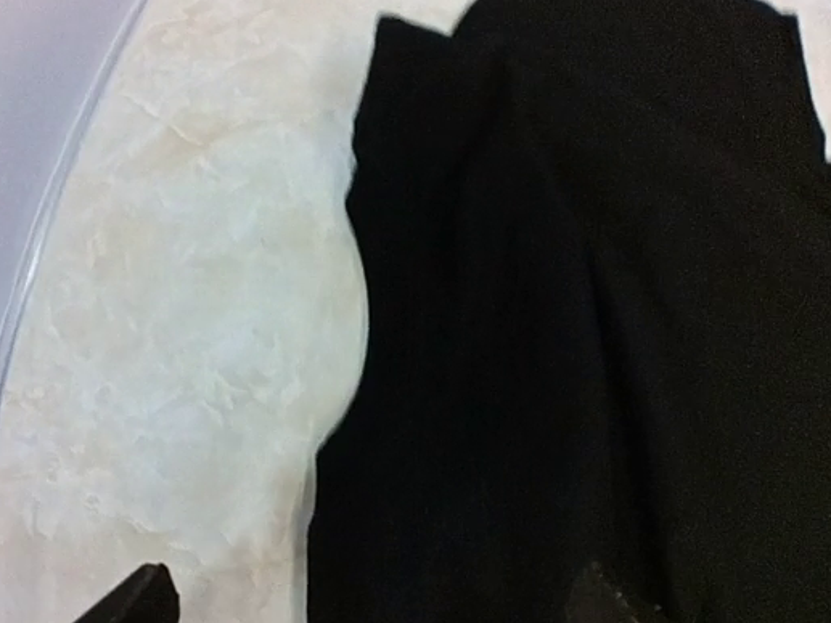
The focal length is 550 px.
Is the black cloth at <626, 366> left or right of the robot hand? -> right
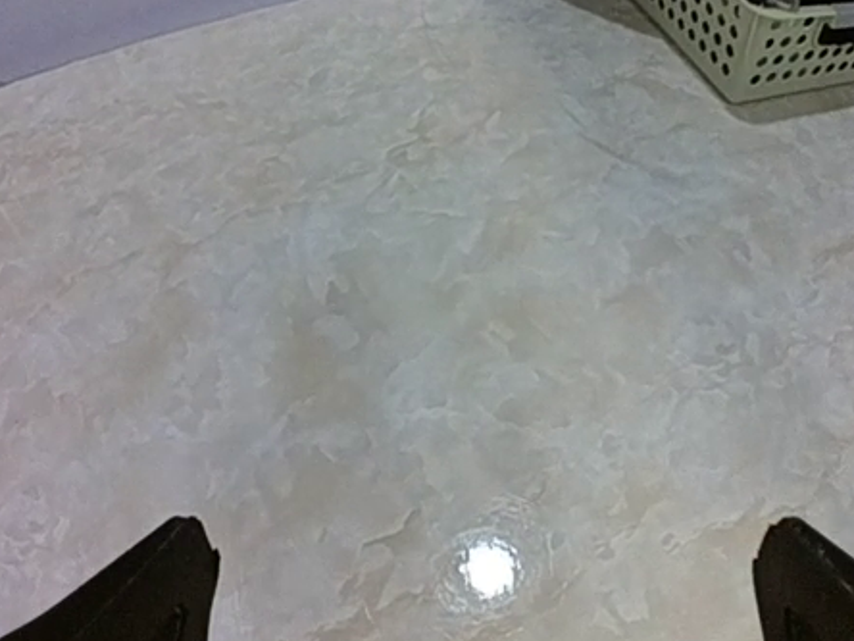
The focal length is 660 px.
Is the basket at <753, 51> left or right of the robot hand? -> right
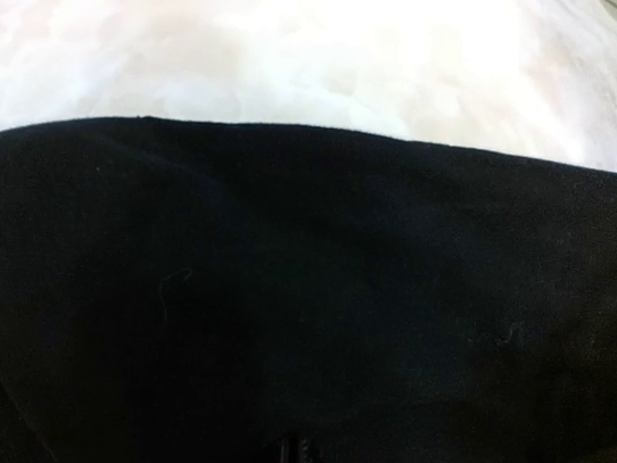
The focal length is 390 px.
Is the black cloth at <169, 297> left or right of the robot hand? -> left
